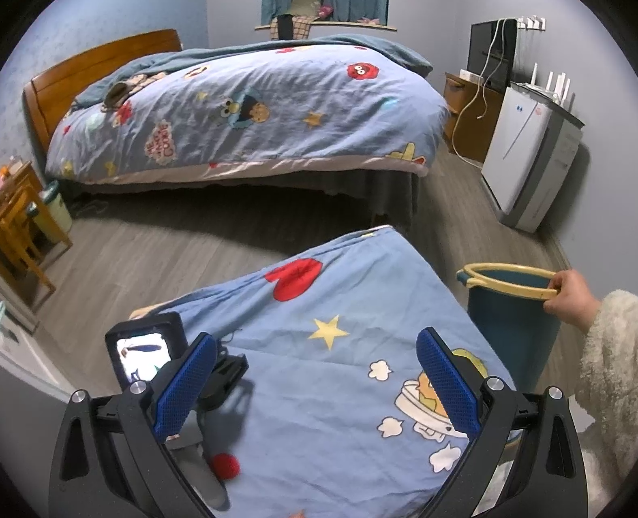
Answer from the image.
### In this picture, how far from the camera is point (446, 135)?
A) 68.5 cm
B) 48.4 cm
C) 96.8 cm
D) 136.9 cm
D

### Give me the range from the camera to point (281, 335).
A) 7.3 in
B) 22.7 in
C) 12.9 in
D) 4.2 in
C

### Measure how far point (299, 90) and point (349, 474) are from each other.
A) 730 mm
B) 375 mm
A

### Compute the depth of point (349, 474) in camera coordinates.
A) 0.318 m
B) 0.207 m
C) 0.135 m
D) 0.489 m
B

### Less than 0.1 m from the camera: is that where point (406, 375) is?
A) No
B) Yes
A

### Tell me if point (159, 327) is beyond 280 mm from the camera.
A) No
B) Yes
A

